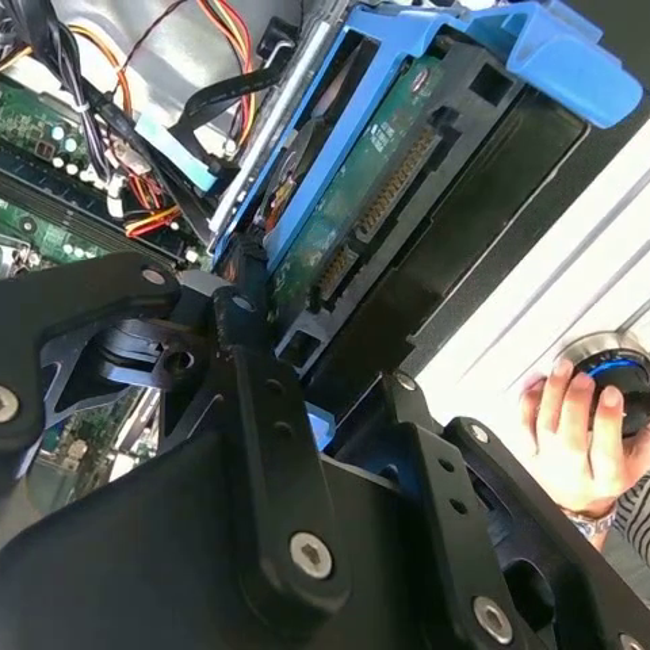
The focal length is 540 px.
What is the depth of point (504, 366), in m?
0.436
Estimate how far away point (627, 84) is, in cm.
8.7
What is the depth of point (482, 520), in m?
0.083
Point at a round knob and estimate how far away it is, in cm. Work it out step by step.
Pixel: (611, 373)
Edges: (590, 334), (640, 430)
Size in pixels = sqrt((640 - 590)^2 + (430 - 334)^2) = 108 px
Physical size ≈ 7.8 cm
Depth = focal length * physical size / size in pixels = 540 * 7.8 / 108 = 39.0 cm
